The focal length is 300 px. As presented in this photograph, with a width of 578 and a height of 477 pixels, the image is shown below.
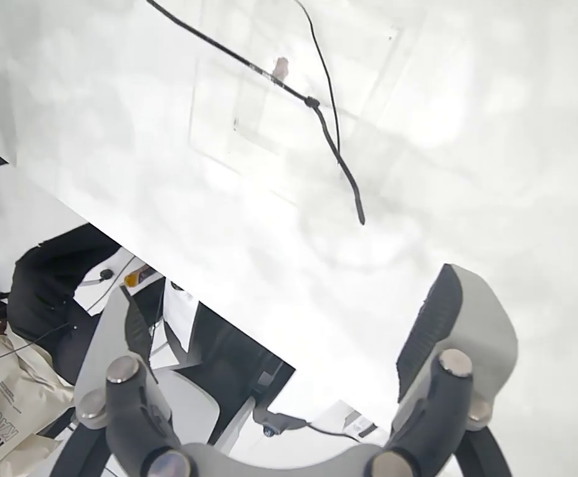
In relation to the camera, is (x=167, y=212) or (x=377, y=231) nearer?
(x=377, y=231)

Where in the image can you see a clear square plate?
(383, 50)

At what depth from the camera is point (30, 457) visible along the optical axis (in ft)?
2.000

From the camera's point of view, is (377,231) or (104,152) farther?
(104,152)

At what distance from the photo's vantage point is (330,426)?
49.08 inches

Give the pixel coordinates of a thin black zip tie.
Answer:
(252,67)

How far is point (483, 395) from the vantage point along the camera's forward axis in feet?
0.242

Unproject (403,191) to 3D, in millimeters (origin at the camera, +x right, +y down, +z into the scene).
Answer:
(69, -28, 185)

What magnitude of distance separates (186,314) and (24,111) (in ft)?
1.566

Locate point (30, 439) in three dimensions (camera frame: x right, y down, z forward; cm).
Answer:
(-58.9, 45.7, 64.7)

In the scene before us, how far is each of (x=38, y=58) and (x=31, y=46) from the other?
1.3cm

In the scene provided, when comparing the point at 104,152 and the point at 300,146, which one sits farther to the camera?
the point at 104,152

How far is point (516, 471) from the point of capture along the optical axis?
23.6 cm

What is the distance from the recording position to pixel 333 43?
6.56 inches

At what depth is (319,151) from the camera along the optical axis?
0.199 metres

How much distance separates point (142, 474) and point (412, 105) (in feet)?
0.603

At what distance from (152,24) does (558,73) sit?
0.801 feet

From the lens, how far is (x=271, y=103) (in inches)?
7.84

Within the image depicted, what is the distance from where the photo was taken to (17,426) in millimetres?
672
